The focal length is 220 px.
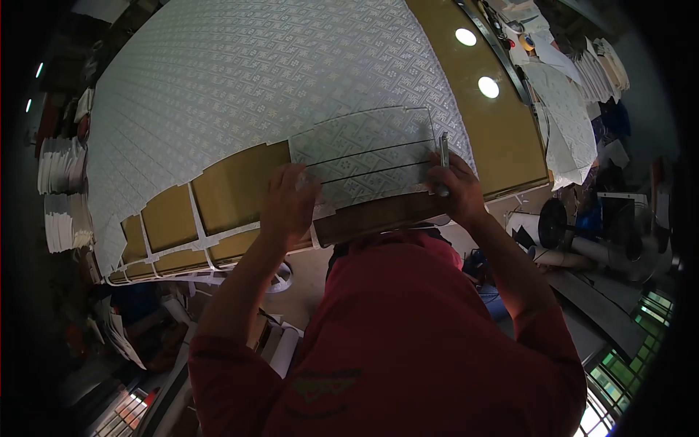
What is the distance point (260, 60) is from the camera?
1.303 ft

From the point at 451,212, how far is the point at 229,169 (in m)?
0.457

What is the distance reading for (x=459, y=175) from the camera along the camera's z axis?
0.333 m

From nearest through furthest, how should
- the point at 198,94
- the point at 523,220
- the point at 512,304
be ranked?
the point at 512,304, the point at 198,94, the point at 523,220

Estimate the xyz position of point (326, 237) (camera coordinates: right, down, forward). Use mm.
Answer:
(-38, 49, 441)

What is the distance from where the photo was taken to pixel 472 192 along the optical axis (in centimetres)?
32.8

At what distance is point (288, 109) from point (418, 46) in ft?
1.026

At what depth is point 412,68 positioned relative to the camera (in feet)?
1.227

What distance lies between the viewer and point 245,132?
16.37 inches

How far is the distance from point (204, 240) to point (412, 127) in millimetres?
521

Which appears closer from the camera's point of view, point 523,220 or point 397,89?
point 397,89

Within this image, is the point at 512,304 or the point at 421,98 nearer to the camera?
the point at 512,304

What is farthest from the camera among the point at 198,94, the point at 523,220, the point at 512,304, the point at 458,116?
the point at 523,220

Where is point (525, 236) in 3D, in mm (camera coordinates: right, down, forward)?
(1299, 172, 1224)

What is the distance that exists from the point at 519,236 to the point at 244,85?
5.679 feet

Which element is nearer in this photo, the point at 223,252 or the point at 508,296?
the point at 508,296

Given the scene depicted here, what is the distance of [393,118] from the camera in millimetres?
391

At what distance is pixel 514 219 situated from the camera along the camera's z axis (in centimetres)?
121.7

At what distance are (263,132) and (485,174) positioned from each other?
1.568ft

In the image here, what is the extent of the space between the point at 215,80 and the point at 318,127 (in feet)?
1.041

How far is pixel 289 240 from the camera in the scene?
358mm

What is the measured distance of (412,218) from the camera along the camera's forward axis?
0.423m

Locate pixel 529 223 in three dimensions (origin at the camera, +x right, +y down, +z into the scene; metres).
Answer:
(1.308, 0.074, 1.198)
